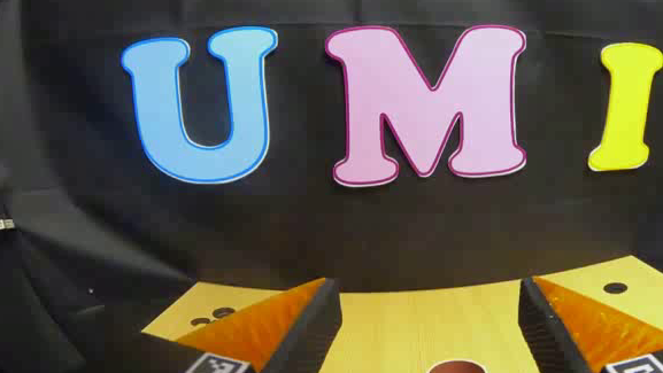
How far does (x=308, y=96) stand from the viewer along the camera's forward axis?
0.63 meters

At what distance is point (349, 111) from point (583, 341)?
58.2cm

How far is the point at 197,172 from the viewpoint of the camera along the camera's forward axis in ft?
2.28

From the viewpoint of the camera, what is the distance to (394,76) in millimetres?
595

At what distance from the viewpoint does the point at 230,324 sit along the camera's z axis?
0.400 ft

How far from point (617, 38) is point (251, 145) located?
0.76 m

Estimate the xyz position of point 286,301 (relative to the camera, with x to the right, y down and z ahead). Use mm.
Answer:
(-20, 52, 142)

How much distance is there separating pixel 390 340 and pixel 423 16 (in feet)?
2.15

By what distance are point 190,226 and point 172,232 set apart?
51mm

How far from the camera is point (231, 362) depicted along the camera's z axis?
9.0 cm

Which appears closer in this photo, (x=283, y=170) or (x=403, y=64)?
(x=403, y=64)

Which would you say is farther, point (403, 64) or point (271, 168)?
point (271, 168)

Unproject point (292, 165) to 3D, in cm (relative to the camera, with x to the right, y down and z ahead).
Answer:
(-7.3, -4.1, 68.3)

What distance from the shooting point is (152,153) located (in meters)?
0.69

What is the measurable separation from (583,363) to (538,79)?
649mm

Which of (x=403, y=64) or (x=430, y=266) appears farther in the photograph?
(x=430, y=266)

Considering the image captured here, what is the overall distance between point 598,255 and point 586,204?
16.3 cm

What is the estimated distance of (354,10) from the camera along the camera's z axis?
56.8 centimetres

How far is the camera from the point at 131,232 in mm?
763

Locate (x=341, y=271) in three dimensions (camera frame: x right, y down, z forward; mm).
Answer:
(14, 202, 758)

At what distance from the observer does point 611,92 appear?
54.1 centimetres
